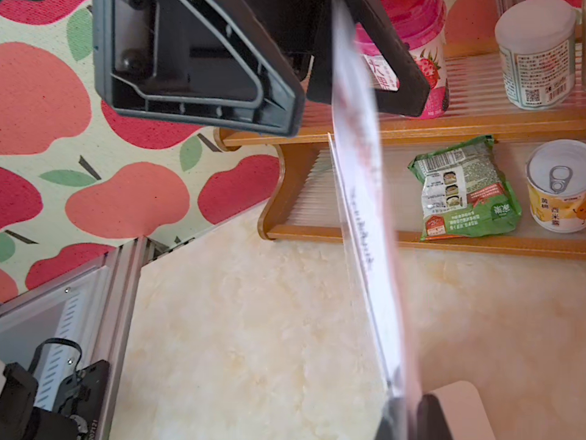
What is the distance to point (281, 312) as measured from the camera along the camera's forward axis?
1.869 feet

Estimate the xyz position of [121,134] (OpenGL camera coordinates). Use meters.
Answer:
(-0.242, 0.123, -0.701)

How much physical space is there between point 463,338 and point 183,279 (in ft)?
1.469

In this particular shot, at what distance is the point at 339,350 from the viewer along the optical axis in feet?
1.612

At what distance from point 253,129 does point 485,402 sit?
1.170ft

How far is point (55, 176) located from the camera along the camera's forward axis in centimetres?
74.4

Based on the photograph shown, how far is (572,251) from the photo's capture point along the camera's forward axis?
378 millimetres

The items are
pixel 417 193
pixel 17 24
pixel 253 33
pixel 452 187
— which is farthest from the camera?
pixel 17 24

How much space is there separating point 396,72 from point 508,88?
245mm

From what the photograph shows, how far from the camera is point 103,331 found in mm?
726

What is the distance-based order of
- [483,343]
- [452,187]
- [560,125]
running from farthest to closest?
1. [452,187]
2. [483,343]
3. [560,125]

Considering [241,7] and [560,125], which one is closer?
[241,7]

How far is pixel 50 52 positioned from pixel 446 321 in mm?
585

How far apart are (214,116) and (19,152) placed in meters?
0.667

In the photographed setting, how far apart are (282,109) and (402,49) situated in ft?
0.242

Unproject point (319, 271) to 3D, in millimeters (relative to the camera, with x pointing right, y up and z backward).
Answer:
(42, -64, -575)

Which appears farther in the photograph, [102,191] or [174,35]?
[102,191]

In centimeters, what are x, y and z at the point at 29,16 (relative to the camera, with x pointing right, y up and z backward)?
(-30.3, 23.1, -58.4)

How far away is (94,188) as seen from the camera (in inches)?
30.10

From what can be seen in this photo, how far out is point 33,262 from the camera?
0.859m

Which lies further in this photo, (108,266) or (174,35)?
(108,266)

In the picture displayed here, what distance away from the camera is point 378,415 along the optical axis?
0.424 m

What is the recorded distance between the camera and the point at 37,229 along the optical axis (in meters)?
0.812
